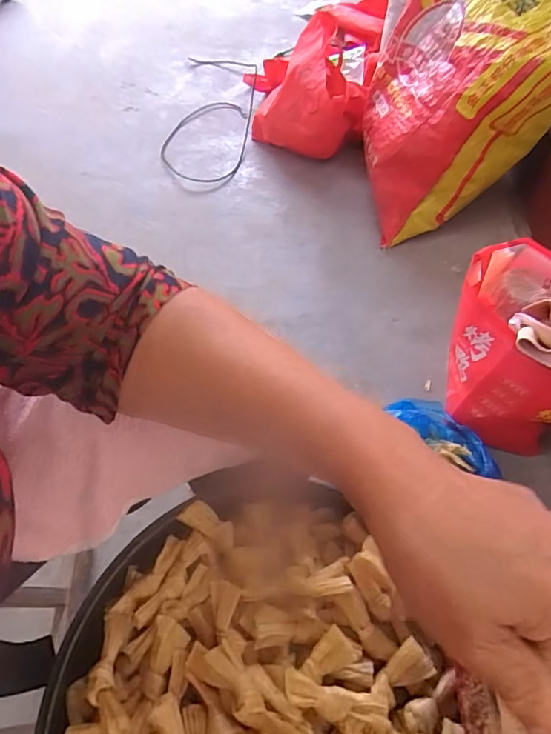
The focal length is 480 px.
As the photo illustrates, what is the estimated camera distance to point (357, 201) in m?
1.054

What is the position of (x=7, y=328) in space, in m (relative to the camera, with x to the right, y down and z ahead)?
(-0.126, -0.019, 0.228)

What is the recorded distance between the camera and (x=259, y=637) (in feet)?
1.167

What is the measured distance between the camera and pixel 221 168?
1.195 m

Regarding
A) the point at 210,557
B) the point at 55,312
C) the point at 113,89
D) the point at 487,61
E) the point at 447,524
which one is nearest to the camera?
the point at 447,524

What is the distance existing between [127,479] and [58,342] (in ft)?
0.469

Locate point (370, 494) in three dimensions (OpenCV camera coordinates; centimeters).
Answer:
(4.1, 5.4, 21.2)

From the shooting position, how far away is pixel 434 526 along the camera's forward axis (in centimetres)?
19.7

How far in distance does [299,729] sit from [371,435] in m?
0.221

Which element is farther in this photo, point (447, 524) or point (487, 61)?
point (487, 61)

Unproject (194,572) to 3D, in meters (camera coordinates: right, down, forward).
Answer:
(-0.063, 0.160, 0.401)

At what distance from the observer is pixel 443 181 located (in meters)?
0.943

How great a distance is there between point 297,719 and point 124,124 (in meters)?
1.455

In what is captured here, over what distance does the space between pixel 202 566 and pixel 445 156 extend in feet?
2.846

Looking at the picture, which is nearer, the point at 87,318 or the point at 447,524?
the point at 447,524

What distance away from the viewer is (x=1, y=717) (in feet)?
1.909

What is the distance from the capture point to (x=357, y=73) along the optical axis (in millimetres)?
1313

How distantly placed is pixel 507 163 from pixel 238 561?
0.923 metres

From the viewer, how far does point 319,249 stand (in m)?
1.017

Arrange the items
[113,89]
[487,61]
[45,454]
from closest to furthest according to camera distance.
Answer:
[45,454]
[487,61]
[113,89]

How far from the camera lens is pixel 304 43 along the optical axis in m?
1.079

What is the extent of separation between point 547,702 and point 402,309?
0.780 metres

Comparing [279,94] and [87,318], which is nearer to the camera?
[87,318]
